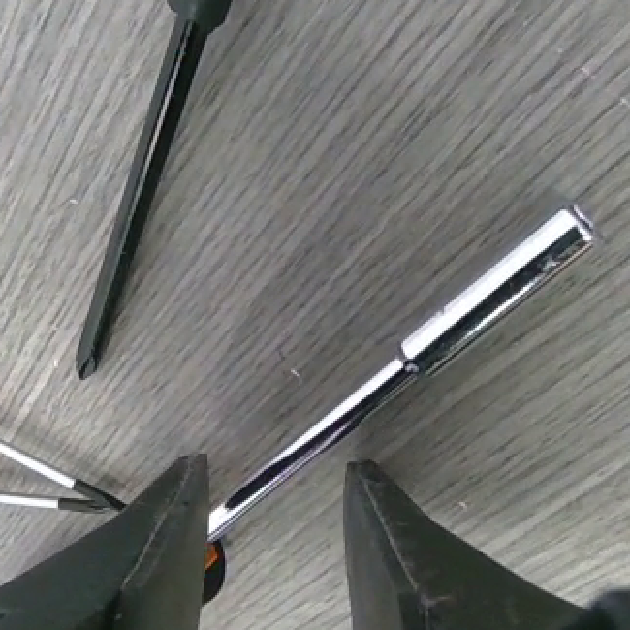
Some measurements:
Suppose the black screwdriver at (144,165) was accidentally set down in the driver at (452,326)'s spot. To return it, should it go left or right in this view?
left
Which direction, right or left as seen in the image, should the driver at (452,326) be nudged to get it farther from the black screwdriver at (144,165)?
right
